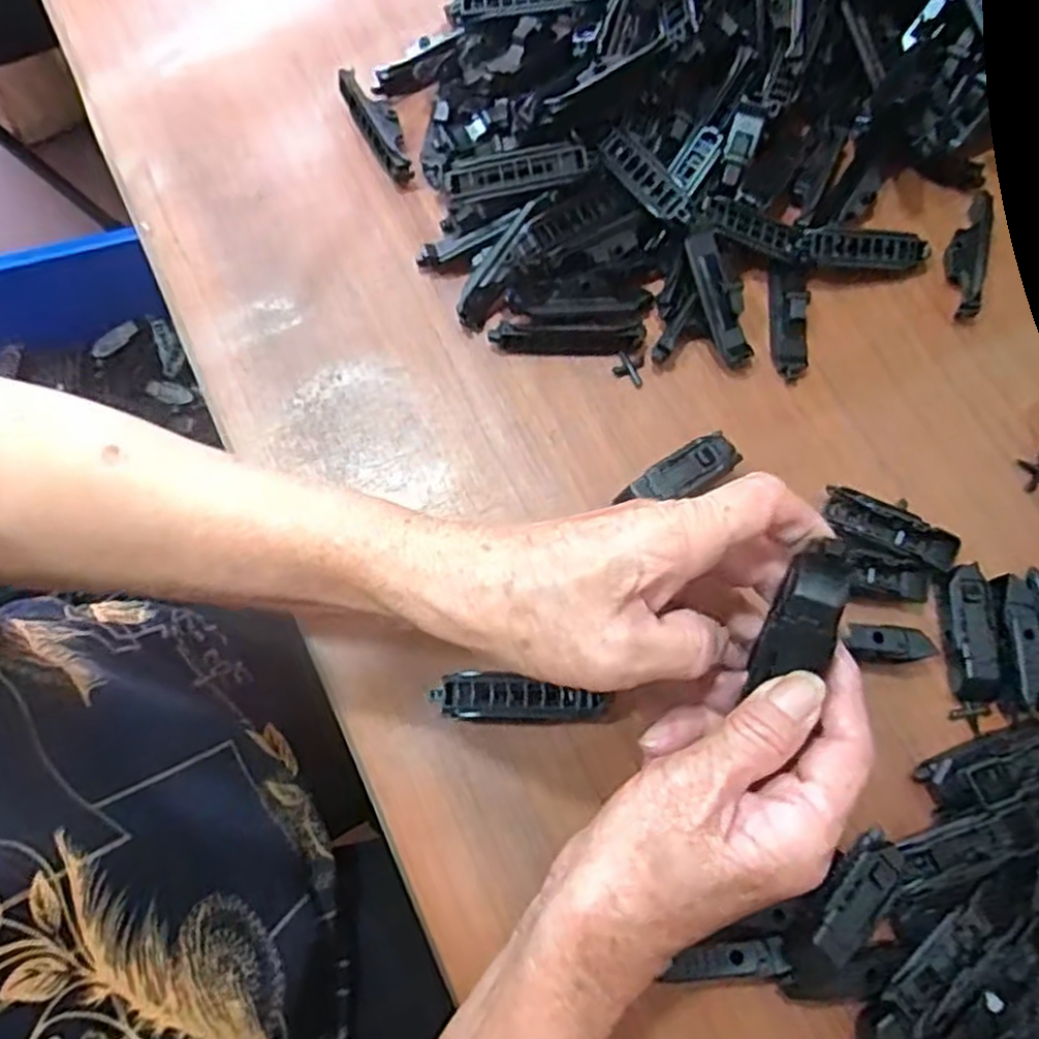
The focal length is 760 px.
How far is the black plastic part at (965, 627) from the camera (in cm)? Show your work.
Edges: (960, 565), (979, 705)
Actual size: about 6.9 cm
Apparent size = sqrt((979 - 960)^2 + (705 - 565)^2) = 141 px
Distance = focal length * actual size / apparent size = 760 * 6.9 / 141 = 37.2 cm
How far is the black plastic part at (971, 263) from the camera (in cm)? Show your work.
Edges: (978, 190), (959, 322)
Actual size: about 7.7 cm
Apparent size = sqrt((978 - 959)^2 + (322 - 190)^2) = 133 px
Distance = focal length * actual size / apparent size = 760 * 7.7 / 133 = 44.0 cm
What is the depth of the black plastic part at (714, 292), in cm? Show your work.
Edges: (701, 231), (741, 368)
Actual size: about 7.6 cm
Apparent size = sqrt((741 - 701)^2 + (368 - 231)^2) = 143 px
Distance = focal length * actual size / apparent size = 760 * 7.6 / 143 = 40.4 cm
